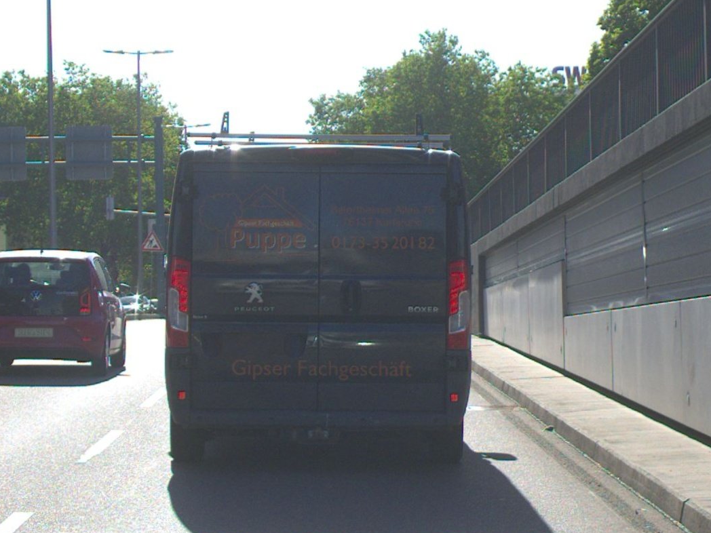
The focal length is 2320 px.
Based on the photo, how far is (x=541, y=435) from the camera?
18769 mm

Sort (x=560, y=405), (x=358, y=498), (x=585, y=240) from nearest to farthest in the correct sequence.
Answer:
(x=358, y=498)
(x=560, y=405)
(x=585, y=240)

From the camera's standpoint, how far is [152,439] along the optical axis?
59.4 feet

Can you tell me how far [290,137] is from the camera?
15.2 m

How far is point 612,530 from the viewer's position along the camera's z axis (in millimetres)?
12348

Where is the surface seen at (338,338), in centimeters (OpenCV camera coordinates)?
(-11, 45, 1480)

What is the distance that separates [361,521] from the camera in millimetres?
12636

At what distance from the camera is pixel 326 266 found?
1481 cm

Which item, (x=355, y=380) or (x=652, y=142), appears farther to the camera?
(x=652, y=142)

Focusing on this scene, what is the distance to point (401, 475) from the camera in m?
15.4

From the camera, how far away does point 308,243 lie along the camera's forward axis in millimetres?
14801

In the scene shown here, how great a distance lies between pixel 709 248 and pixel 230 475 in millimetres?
3776

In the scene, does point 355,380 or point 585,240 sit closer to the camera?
point 355,380

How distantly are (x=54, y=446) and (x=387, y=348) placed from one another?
354 cm

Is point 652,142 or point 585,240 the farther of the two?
point 585,240

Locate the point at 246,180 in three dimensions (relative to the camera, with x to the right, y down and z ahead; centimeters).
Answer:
(-70, -55, 1484)

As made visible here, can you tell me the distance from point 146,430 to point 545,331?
10975 millimetres

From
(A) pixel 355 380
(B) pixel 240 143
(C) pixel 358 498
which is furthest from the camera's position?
(B) pixel 240 143

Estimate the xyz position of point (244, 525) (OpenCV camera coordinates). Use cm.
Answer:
(-60, 139, 1258)

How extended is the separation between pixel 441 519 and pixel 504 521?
1.16 ft

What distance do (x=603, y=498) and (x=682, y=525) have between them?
130cm

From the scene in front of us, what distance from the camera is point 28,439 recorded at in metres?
18.0

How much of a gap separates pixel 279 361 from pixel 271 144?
6.04 feet
